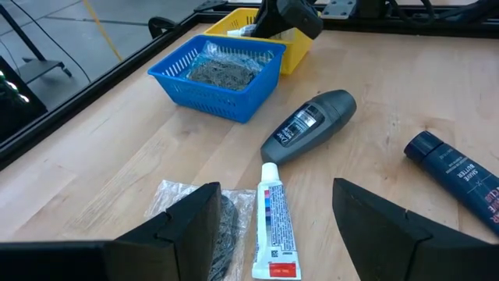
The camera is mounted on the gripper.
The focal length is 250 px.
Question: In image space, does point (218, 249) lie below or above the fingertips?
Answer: Below.

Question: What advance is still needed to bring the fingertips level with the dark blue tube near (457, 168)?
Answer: 3.7 inches.

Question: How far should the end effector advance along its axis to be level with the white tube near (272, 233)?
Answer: 3.0 inches.

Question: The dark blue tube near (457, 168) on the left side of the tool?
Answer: No.

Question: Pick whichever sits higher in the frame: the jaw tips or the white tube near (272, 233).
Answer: The jaw tips.

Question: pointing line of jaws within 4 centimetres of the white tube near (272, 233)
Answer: No.

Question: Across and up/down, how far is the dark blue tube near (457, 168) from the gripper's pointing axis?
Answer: Right 6.4 inches, down 1.4 inches.

